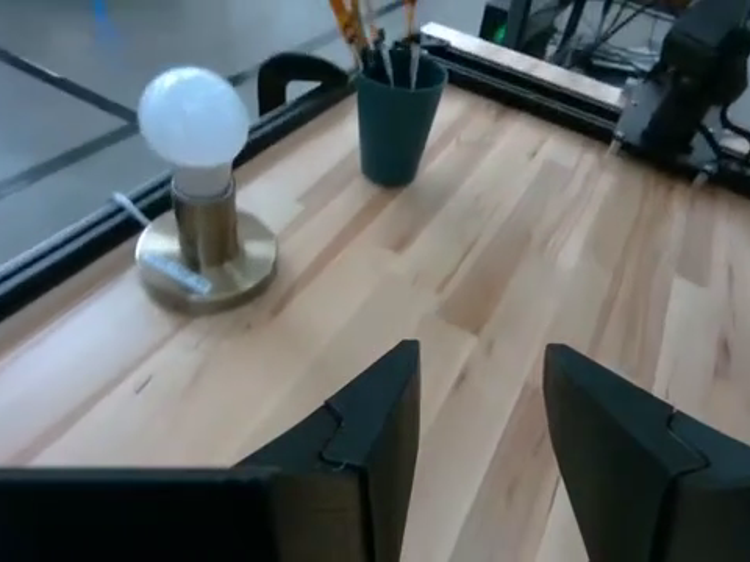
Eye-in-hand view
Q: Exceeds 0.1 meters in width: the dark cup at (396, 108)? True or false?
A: false
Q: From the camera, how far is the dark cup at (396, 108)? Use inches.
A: 16.7 inches
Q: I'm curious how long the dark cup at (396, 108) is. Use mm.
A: 120 millimeters
